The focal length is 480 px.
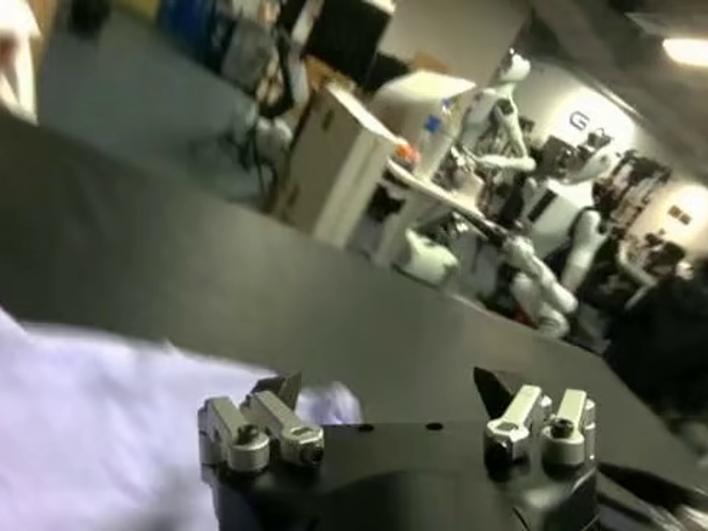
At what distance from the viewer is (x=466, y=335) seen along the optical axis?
0.623 m

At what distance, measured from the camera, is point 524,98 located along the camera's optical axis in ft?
21.215

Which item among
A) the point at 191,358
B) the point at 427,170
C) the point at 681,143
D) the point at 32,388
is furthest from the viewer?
the point at 681,143

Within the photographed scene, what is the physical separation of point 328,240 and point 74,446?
3.888 feet

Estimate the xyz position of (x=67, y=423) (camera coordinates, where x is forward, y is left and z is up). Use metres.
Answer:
(0.248, 0.148, -0.082)

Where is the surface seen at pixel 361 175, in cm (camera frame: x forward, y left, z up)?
(133.5, -2.1, 25.3)

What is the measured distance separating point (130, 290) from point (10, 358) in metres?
0.114

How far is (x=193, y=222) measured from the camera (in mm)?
510

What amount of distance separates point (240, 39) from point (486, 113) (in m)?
4.142

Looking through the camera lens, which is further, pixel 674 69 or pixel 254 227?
pixel 674 69

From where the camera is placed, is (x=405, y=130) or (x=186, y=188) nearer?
(x=186, y=188)

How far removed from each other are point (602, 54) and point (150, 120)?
218.38 inches

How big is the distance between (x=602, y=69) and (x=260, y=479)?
7101mm

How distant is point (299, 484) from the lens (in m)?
0.137

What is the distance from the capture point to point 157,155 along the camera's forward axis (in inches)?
110.08

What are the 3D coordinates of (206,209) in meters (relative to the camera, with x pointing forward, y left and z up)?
(0.552, 0.169, 0.064)

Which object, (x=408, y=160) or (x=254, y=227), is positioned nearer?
(x=254, y=227)

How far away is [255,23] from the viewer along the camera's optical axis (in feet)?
18.334

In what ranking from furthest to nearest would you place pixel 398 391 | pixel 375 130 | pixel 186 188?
1. pixel 375 130
2. pixel 186 188
3. pixel 398 391

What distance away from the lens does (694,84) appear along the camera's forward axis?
5.308 m

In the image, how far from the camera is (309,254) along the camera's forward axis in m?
0.588

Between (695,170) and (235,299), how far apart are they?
6.523m

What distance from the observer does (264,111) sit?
141.65 inches
